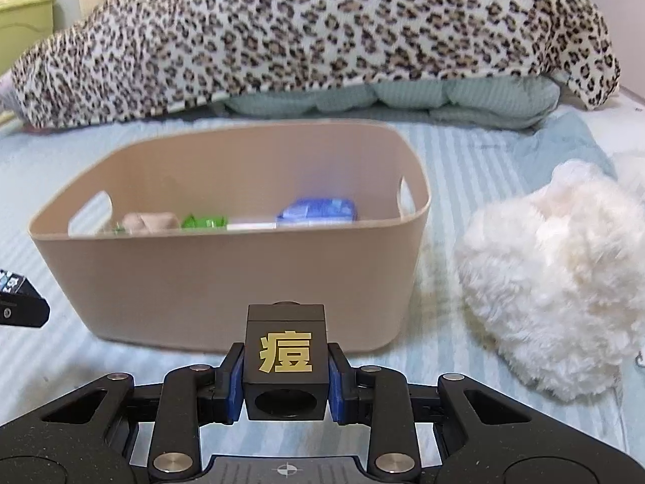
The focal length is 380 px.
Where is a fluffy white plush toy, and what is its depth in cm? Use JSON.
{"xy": [558, 266], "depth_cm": 20.0}
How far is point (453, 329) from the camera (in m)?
0.274
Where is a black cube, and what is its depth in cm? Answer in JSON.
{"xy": [287, 336], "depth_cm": 12.9}
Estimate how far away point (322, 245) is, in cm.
20.0
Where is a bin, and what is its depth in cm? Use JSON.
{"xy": [183, 289], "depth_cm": 23.2}
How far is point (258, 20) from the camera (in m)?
0.578
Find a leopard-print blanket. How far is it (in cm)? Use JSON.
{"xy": [278, 16], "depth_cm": 56.7}
